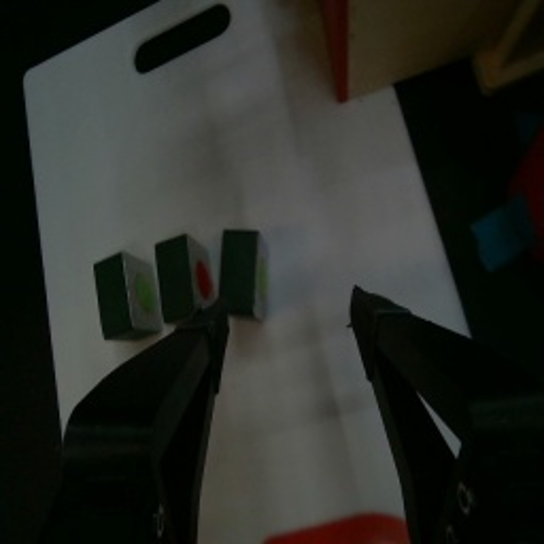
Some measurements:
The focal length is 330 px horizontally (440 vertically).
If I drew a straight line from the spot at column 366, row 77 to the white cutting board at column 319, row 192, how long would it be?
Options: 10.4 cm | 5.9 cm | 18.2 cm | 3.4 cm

5.9 cm

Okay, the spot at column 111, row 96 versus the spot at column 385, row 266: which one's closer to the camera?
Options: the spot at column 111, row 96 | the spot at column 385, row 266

the spot at column 385, row 266

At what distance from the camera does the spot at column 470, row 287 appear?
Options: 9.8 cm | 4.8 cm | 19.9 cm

19.9 cm

